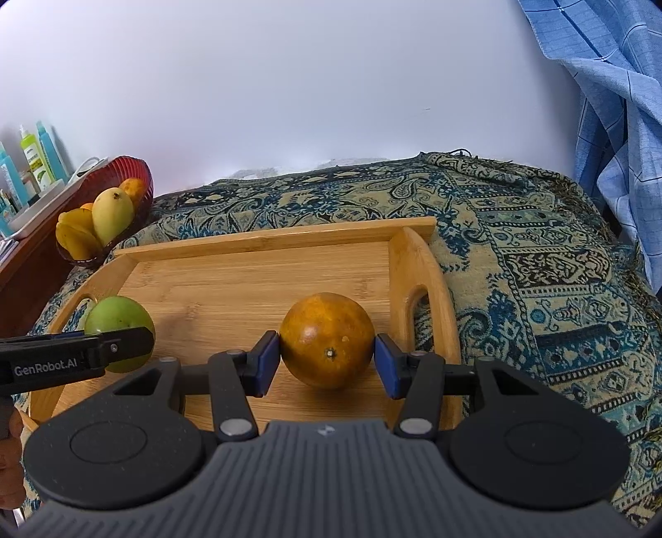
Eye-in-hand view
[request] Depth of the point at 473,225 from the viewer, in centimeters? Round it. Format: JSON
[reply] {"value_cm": 28}
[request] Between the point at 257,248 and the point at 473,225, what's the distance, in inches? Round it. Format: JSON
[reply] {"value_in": 8}
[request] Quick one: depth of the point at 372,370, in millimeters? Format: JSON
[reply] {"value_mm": 181}
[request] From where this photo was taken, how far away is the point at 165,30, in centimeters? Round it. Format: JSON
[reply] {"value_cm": 40}
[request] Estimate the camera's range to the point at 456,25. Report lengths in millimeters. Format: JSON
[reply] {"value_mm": 352}
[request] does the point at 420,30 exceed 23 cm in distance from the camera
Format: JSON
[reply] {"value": true}
